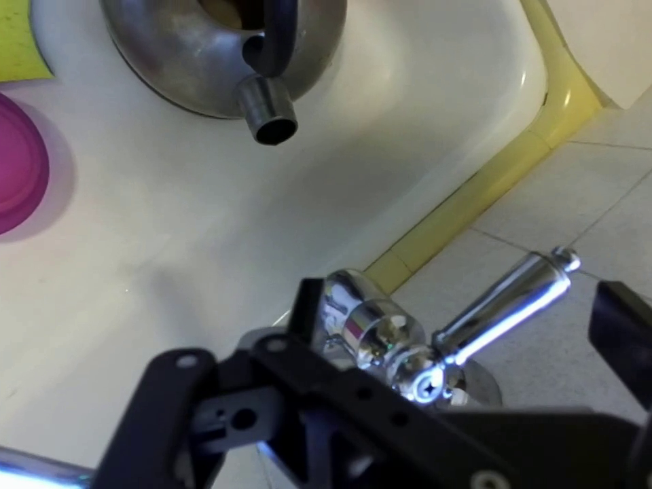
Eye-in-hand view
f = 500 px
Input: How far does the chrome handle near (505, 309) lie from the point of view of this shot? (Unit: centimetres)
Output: 17.4 cm
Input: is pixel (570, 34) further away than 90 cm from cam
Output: No
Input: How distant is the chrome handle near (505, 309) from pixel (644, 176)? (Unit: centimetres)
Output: 21.0 cm
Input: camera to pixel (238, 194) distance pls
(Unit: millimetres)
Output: 491 mm
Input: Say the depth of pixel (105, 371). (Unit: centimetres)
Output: 49.0 cm
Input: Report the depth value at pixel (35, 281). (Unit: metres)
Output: 0.456 m
